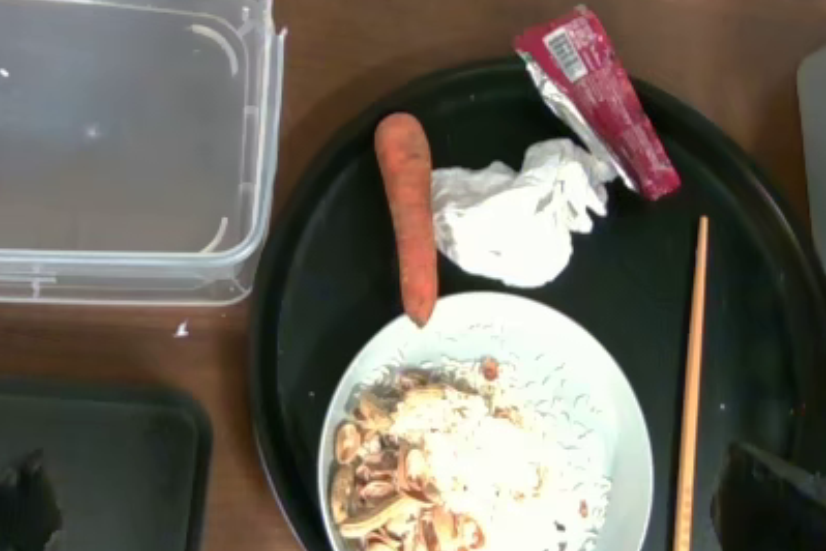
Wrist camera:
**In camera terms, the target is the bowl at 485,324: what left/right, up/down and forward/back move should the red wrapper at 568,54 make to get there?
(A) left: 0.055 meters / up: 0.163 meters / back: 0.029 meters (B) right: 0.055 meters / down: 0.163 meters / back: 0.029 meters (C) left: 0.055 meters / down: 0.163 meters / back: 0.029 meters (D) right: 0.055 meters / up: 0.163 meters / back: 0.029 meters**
(C)

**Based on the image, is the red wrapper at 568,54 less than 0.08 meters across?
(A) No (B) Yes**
(B)

